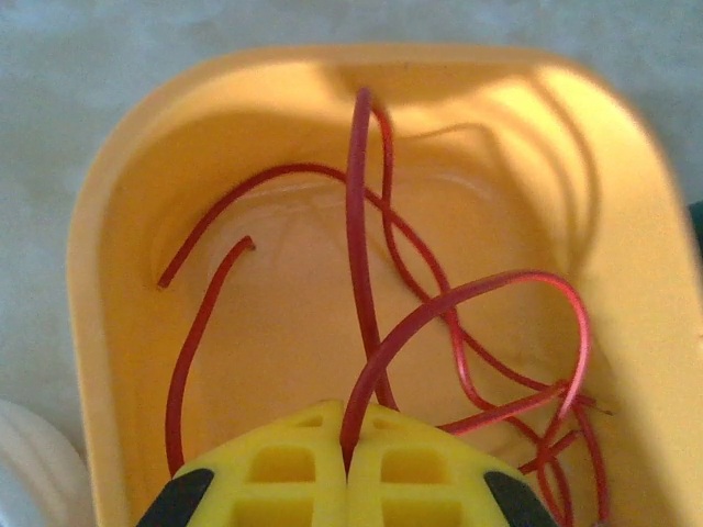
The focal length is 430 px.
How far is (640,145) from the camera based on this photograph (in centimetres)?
12.8

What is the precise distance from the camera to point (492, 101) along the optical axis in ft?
0.43

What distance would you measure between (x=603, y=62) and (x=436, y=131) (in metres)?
0.14

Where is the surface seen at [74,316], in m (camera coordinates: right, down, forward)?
(-0.050, 0.009, 0.079)

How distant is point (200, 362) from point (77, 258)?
68mm

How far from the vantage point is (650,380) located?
140mm

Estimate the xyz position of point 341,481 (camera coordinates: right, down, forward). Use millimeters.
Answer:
(0, 31, 62)

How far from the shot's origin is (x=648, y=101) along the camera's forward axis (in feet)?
0.74

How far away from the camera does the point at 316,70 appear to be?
101 millimetres

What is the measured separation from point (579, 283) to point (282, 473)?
0.13 m

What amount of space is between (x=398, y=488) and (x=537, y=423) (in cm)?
13.7

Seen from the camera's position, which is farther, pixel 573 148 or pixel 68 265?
pixel 573 148

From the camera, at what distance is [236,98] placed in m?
0.10

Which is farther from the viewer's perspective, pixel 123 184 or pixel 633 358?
pixel 633 358

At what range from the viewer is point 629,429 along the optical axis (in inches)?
5.86

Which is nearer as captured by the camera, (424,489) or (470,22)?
(424,489)

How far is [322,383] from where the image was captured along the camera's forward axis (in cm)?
15.3

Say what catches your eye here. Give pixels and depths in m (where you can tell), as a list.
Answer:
- red cable (357, 210)
- orange tub (103, 287): 0.082 m
